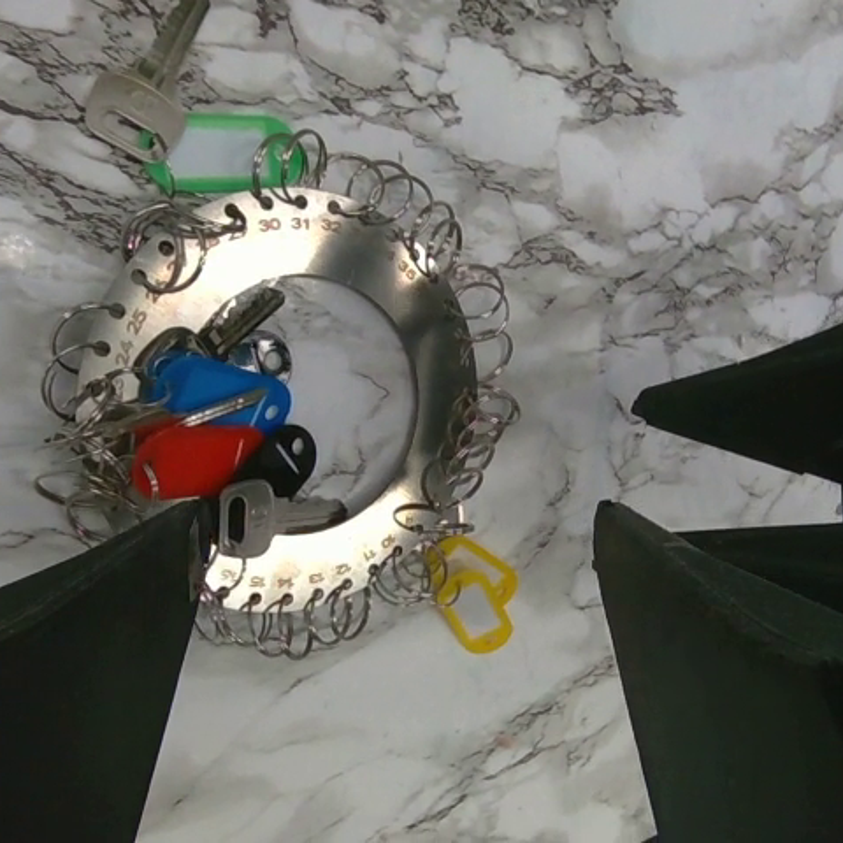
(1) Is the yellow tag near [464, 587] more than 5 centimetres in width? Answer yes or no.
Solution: No
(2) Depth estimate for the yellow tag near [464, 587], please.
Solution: 28.1 centimetres
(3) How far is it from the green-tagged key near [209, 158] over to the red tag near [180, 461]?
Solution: 9.2 centimetres
